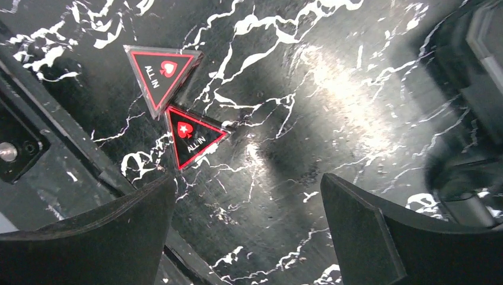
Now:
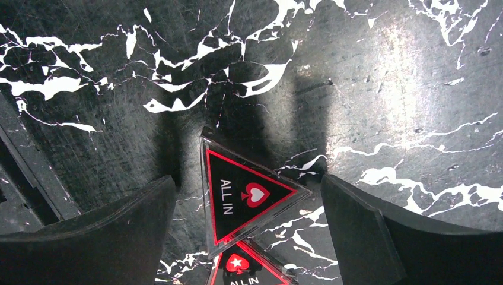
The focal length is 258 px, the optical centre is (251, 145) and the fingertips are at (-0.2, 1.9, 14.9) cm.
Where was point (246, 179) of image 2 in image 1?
[160, 60]
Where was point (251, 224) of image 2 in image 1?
[174, 89]
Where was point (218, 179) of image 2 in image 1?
[143, 67]
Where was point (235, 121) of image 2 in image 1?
[143, 30]
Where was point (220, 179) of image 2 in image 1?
[144, 66]
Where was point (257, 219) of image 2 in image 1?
[176, 84]
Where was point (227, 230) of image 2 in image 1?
[160, 98]
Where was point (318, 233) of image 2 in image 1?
[230, 87]
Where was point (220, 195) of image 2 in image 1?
[147, 76]
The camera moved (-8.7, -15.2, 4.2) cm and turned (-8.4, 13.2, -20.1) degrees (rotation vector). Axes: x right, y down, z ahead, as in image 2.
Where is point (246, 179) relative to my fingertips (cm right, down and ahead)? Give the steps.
Same point in image 1: (160, 60)
Lens distortion: small
With the camera's turn undone = (160, 60) rotated by (8.4, -13.2, 20.1) degrees = (128, -39)
Parallax in y = -39 - 179 = -218 px
Pixels from centre = -39 - 145 = -184 px
Depth = (focal length * move down - pixels from centre * move ahead) / parallax = (258 * (-15.2) - (-184) * 4.2) / (-218) = (-3921.6 - (-772.8)) / (-218) = -3148.8 / (-218) = 14.4 cm
Right of the camera = (x - centre x) * depth / focal length = (246 - 251) * 14.4 / 258 = -0.3 cm
Down from the camera = (y - centre y) * depth / focal length = (179 - 145) * 14.4 / 258 = 1.9 cm
From the fingertips = (right, down, depth) - fingertips = (-0.3, 1.9, 14.4) - (-0.2, 1.9, 14.9) = (-0.1, 0.0, -0.5) cm
Between the fingers? yes
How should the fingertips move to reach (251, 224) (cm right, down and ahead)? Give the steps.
Same point in image 1: (174, 89)
Lens distortion: small
With the camera's turn undone = (174, 89) rotated by (8.4, -13.2, 20.1) degrees = (134, 2)
Parallax in y = 2 - 224 = -222 px
Pixels from centre = 2 - 145 = -143 px
Depth = (focal length * move down - pixels from centre * move ahead) / parallax = (258 * (-15.2) - (-143) * 4.2) / (-222) = (-3921.6 - (-600.6)) / (-222) = -3321 / (-222) = 15.0 cm
Right of the camera = (x - centre x) * depth / focal length = (251 - 251) * 15.0 / 258 = 0.0 cm
Down from the camera = (y - centre y) * depth / focal length = (224 - 145) * 15.0 / 258 = 4.6 cm
From the fingertips = (right, down, depth) - fingertips = (0.0, 4.6, 15.0) - (-0.2, 1.9, 14.9) = (0.2, 2.7, 0.1) cm
Between the fingers? maybe
